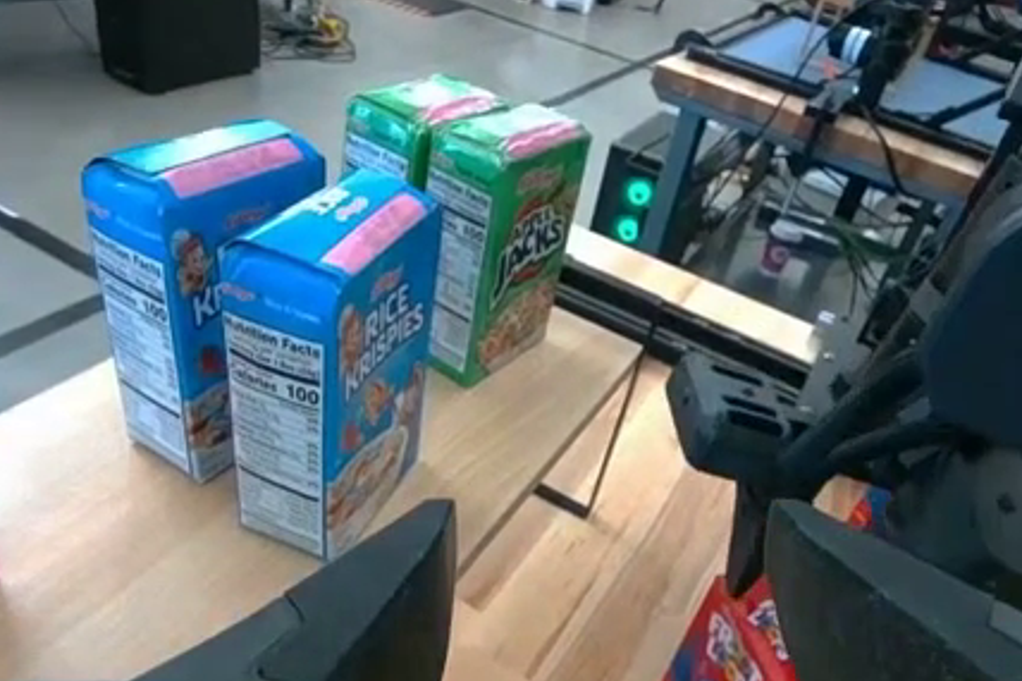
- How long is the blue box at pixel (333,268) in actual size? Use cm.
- 13.1 centimetres
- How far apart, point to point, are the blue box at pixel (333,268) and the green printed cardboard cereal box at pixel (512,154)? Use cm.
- 12.9 centimetres
